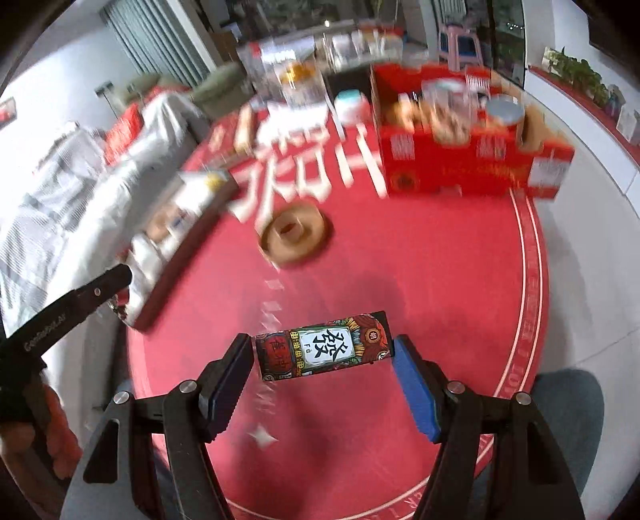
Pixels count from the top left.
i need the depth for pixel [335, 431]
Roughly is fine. About 18 cm.
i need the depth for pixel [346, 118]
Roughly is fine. About 37 cm.
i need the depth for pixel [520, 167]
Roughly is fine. About 18 cm.
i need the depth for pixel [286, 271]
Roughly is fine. About 27 cm.
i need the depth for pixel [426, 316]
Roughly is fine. About 21 cm.
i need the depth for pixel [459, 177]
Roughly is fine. About 22 cm.
